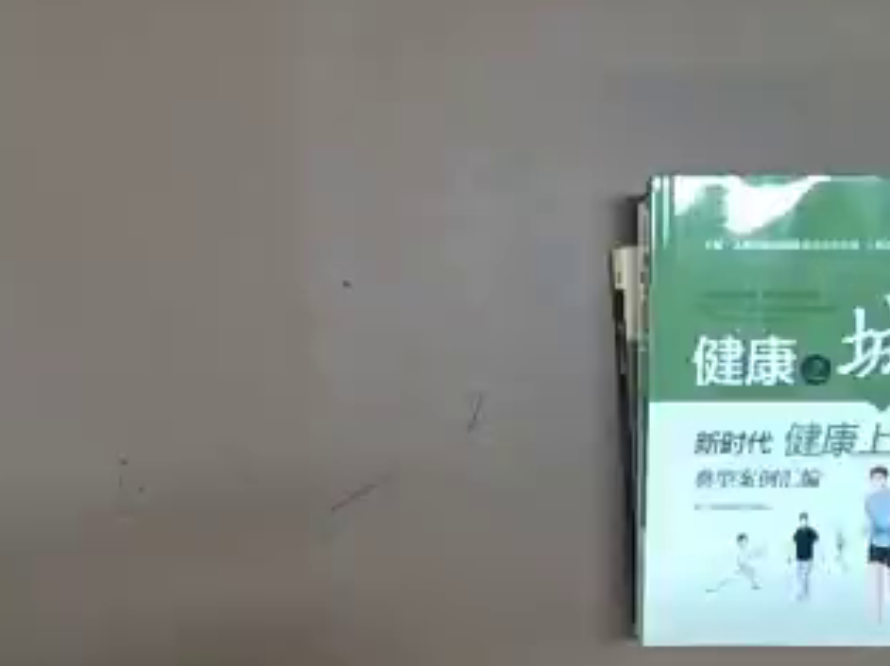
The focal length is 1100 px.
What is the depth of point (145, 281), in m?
0.591
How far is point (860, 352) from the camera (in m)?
0.554
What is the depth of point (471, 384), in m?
0.596
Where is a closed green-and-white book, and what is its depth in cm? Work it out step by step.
Position in the image: (812, 409)
Endpoints: (806, 177), (806, 644)
Size in pixels = 644 - 177 = 467 px
True size ~ 24.0 cm
Depth = focal length * true size / size in pixels = 1100 * 24.0 / 467 = 56.5 cm
